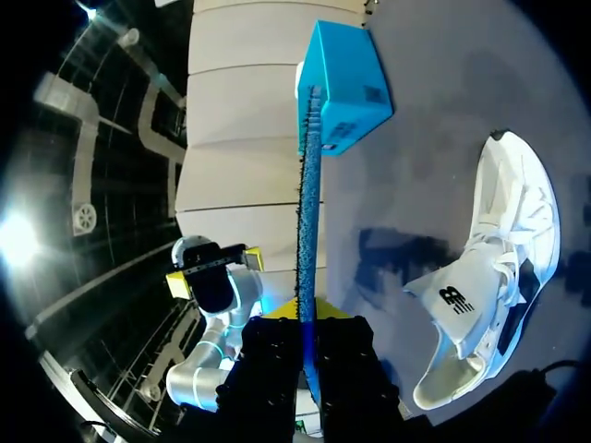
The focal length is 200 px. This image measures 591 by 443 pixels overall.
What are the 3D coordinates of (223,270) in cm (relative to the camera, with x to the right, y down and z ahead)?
(-13.1, 6.7, 27.3)

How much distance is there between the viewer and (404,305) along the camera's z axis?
33.9 centimetres

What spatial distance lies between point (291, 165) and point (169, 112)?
541.8 cm

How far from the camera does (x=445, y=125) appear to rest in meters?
0.205

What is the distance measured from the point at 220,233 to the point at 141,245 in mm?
4154

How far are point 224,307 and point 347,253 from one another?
47.3 centimetres

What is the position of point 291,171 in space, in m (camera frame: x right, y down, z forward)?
(-0.151, -0.498, 1.680)

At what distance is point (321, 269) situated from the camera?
2050 millimetres

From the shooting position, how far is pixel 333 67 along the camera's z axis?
28.8 centimetres

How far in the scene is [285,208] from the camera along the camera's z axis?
161.7 cm

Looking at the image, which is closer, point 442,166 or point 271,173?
point 442,166

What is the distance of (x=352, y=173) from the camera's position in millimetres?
566

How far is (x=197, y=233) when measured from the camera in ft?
5.190

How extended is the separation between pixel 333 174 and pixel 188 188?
1.403m

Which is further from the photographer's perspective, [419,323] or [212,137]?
[212,137]

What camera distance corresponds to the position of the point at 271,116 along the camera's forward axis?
165.5 cm

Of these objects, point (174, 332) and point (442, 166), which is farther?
point (174, 332)
